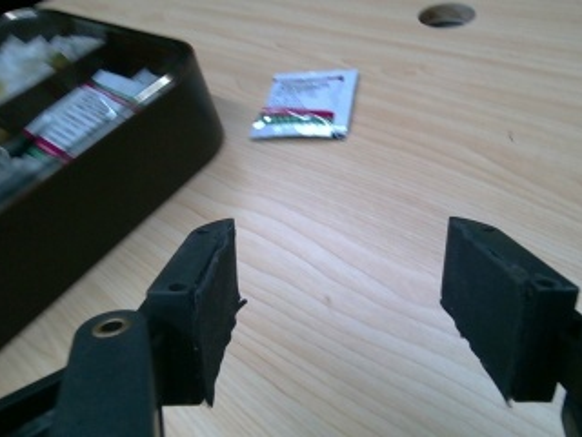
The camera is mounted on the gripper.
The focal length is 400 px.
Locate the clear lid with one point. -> Not found.
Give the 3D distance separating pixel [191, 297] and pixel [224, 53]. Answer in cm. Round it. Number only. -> 36
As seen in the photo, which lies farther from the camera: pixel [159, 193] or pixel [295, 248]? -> pixel [159, 193]
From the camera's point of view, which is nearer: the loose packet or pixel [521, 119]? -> pixel [521, 119]
